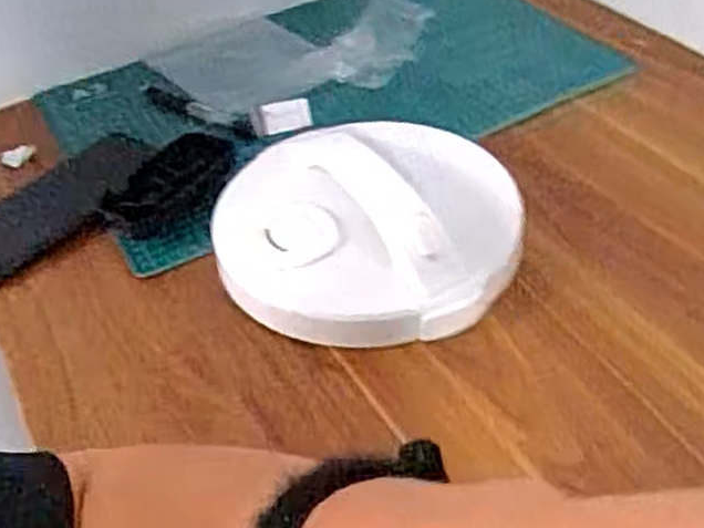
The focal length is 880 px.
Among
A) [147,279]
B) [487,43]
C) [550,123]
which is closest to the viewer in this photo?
[147,279]

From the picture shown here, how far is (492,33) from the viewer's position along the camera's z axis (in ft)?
2.484

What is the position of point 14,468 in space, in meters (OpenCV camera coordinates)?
(-0.123, 0.075, 0.325)

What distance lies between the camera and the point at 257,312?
0.541 metres

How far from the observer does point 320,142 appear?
2.058ft

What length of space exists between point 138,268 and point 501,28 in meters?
0.379

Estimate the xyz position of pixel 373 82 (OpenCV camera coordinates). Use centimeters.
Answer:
(1.9, -15.7, 75.1)

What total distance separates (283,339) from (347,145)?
0.150 meters

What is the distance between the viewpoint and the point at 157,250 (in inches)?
23.89

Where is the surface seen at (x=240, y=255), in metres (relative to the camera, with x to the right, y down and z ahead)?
(-0.071, -0.006, 0.561)

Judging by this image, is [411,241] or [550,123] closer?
[411,241]

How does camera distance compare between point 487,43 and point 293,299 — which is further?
point 487,43

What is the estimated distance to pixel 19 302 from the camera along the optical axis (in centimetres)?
59.6

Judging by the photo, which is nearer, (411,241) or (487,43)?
(411,241)

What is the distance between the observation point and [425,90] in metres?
0.749

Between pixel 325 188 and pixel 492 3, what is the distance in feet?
0.991

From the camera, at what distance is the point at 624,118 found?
0.680 m

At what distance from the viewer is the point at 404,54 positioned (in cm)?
76.0

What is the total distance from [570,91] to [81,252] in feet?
1.331

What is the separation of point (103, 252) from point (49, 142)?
0.526 ft

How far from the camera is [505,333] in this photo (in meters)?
0.532

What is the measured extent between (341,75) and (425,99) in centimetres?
7.6

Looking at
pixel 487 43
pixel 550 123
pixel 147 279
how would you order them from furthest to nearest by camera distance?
pixel 487 43 → pixel 550 123 → pixel 147 279
